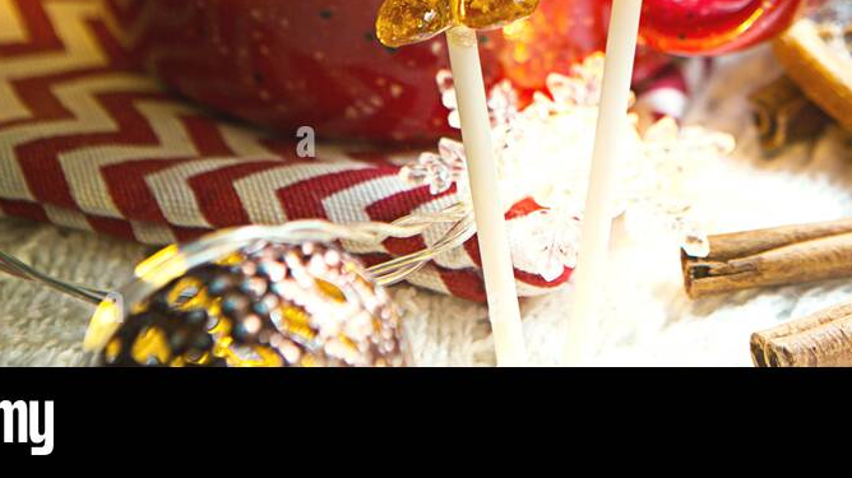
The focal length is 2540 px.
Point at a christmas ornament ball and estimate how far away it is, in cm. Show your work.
Location: (248, 311)
Edges: (92, 319), (393, 309)
Size in the image = √((393 - 92)² + (319 - 309)²) = 301 px
Real size ≈ 3.0 cm
Depth = focal length × real size / size in the image = 2540 × 3.0 / 301 = 25.3 cm
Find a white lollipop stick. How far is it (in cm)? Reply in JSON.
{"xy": [605, 166], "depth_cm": 26.1}
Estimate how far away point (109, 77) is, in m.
0.310
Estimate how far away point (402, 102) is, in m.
0.295
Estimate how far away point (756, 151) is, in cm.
31.0
